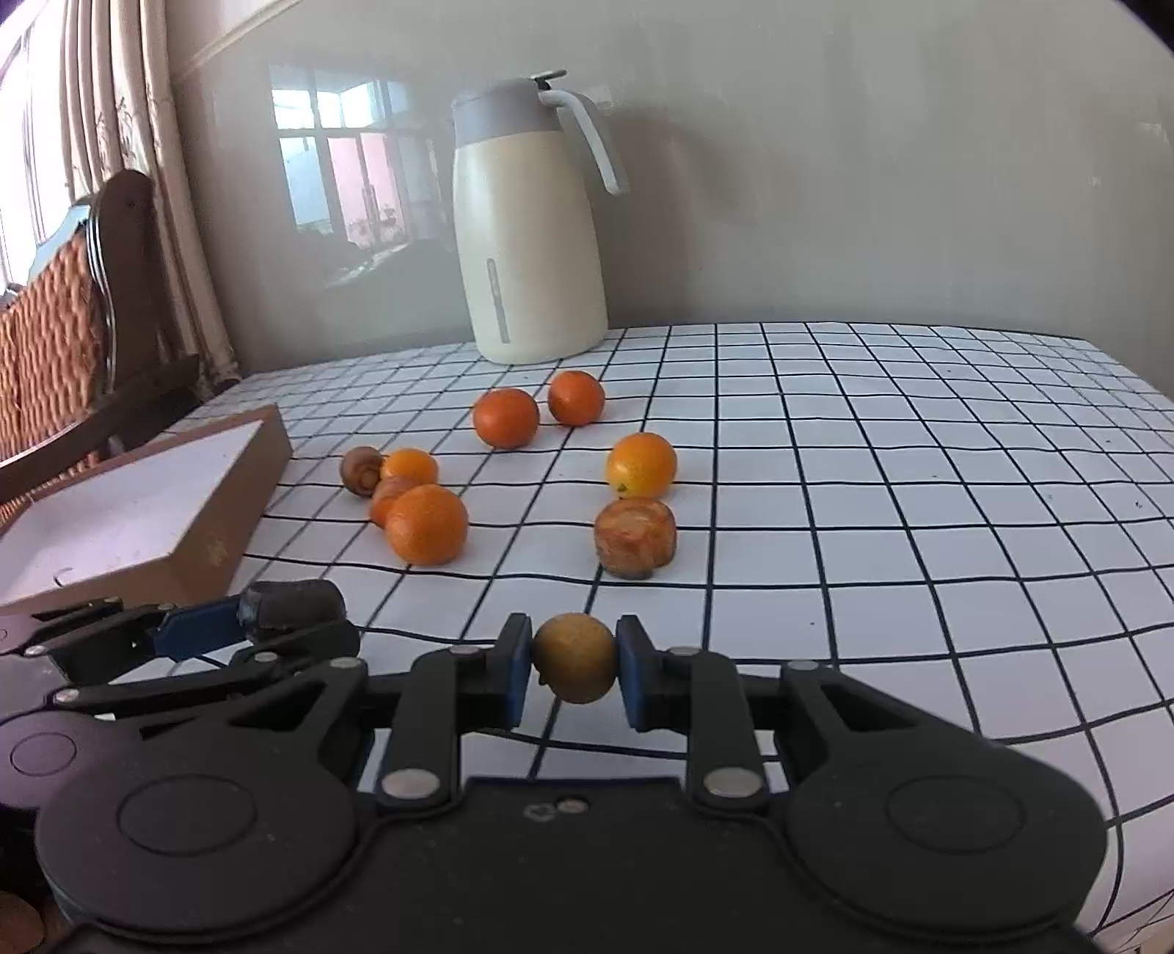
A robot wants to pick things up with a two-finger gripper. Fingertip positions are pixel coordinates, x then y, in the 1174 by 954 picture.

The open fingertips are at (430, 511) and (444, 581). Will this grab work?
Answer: Yes

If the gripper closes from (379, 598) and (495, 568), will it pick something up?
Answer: No

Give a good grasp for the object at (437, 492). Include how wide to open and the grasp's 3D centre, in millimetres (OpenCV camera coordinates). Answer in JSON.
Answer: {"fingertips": [[383, 553], [486, 527]], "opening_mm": 53, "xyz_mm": [-68, 20, 256]}

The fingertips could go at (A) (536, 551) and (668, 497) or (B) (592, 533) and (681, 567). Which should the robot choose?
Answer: B

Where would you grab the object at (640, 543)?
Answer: [[573, 556], [703, 541]]

